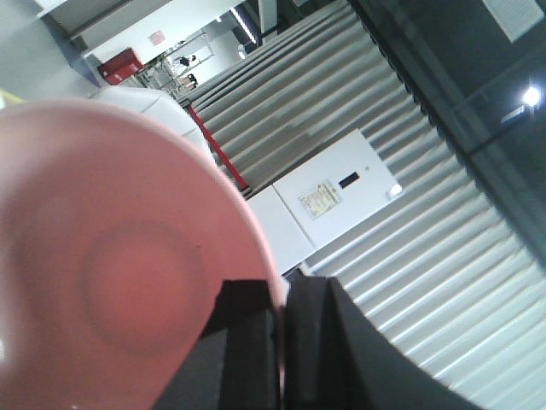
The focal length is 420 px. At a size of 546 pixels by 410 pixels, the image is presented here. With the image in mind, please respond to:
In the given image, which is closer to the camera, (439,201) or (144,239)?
(144,239)

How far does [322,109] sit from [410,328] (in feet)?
6.677

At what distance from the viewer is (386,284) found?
359.2 centimetres

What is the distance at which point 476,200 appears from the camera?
3.643 meters

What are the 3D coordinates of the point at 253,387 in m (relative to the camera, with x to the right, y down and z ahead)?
(-0.003, 0.035, 0.077)

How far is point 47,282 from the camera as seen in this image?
6.69 inches

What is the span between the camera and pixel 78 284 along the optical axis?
173mm

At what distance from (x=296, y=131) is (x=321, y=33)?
3.118 ft

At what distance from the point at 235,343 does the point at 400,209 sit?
3.752 meters

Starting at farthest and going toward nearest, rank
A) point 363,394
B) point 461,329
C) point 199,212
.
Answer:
point 461,329 > point 199,212 > point 363,394

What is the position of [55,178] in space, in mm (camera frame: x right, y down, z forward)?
(-79, -6, 155)

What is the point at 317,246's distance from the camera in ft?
9.611

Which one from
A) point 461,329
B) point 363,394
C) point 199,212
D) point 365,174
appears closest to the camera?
point 363,394

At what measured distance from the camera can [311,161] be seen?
3018 mm

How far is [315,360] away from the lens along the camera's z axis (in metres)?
0.088

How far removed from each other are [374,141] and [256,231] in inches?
148.94

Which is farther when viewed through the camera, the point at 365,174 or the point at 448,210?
the point at 448,210

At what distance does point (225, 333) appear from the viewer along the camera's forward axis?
0.094 metres

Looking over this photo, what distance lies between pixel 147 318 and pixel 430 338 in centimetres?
377.7

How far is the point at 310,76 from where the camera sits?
384.8 cm

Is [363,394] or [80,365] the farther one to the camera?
[80,365]

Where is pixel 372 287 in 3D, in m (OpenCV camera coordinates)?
(0.871, 0.789, 3.610)

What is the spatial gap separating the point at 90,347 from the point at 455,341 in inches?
151.45
